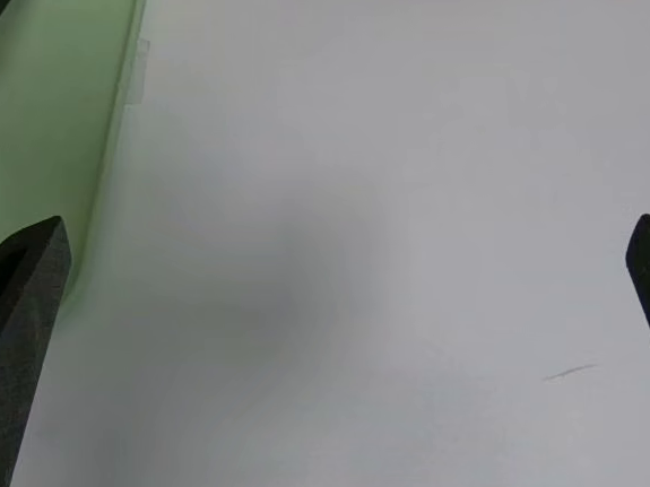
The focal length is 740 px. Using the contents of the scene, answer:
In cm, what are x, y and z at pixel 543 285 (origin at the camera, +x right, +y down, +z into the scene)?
(9.0, 1.8, 31.0)

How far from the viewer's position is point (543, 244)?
1.034ft

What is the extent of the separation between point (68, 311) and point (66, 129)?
0.079 m

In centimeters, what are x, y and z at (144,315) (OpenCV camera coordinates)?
(-7.4, 3.0, 29.4)

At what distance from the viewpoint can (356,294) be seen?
0.303 meters

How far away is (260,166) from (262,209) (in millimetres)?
19

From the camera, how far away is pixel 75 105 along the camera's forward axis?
0.313m

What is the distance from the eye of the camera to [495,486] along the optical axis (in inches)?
11.31

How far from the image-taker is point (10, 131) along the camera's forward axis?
0.308 m

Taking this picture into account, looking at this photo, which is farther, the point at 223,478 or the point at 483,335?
the point at 483,335

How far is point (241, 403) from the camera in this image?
0.288 metres

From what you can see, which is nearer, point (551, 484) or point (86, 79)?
point (551, 484)

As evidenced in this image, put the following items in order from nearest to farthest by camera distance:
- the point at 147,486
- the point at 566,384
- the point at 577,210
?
the point at 147,486 → the point at 566,384 → the point at 577,210

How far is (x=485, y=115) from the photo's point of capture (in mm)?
329

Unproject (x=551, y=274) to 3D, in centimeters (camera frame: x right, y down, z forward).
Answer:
(9.4, 1.3, 31.2)

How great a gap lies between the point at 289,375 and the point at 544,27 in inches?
7.68

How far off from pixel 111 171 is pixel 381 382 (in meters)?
0.143

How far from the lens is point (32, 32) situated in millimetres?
320

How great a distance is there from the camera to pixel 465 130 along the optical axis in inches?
12.83

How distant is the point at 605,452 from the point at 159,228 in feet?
0.660

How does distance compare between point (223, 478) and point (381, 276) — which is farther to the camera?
point (381, 276)

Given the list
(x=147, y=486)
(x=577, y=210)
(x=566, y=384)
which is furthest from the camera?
(x=577, y=210)

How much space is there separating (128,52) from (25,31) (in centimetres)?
4.7
